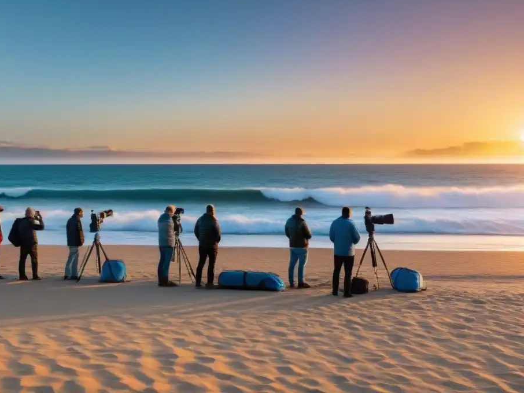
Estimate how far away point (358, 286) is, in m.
7.23
